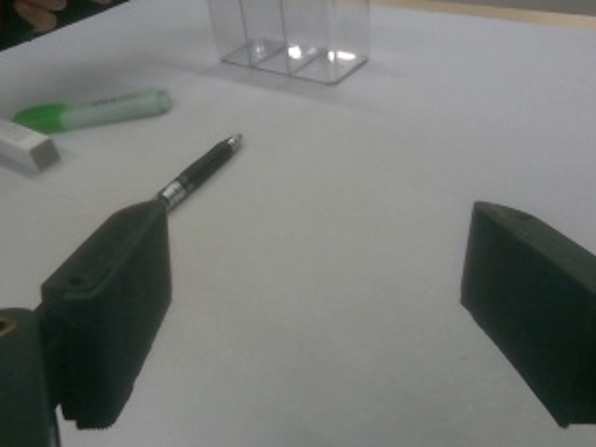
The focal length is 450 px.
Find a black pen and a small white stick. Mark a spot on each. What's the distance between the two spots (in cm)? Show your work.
Black pen: pixel (200, 171), depth ≈ 26.8 cm
Small white stick: pixel (11, 140), depth ≈ 30.2 cm
Difference across the image ≈ 13.5 cm
Depth difference = 30.2 - 26.8 = 3.4 cm
Distance = √(difference across the image² + depth difference²) = √(13.5² + 3.4²) = 13.9 cm
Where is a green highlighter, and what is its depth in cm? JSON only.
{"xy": [94, 111], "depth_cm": 34.3}
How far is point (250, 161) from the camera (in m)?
0.284
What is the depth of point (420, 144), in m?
0.276
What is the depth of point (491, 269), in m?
0.088
